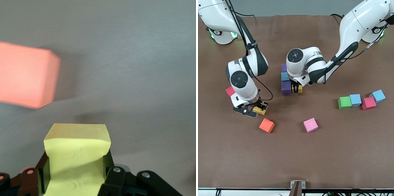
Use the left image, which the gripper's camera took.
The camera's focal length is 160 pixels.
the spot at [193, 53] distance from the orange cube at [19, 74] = 0.229m
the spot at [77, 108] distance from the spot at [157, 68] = 0.127m
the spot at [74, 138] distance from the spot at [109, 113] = 0.104m
